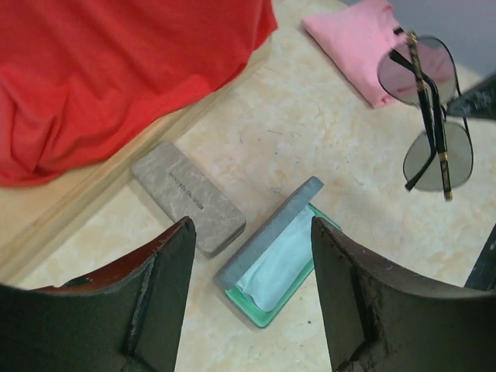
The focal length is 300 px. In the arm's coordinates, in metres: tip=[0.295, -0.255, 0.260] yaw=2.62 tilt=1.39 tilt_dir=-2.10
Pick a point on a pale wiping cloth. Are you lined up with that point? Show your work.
Pale wiping cloth: pixel (274, 271)
Where the gripper would land, going straight down: (249, 303)
Offset right in the image ~ 0.031 m
Offset up in the image ~ 0.038 m
Image right, in the arm's axes = (cos(yaw), sin(yaw)) = (cos(2.62), sin(2.62)) = (-0.867, 0.498)
Image up, in the arm's axes = (-sin(yaw), cos(yaw)) = (-0.498, -0.867)
Move = offset right * image right + offset up * image up = 0.031 * (-0.867, 0.498) + 0.038 * (-0.498, -0.867) = (-0.046, -0.018) m
New position = tip + move = (0.295, -0.255) + (-0.046, -0.018) = (0.249, -0.273) m
Length of the move = sqrt((-0.046)**2 + (-0.018)**2) = 0.049 m
Lined up (within 0.02 m)? 0.049 >= 0.02, so no
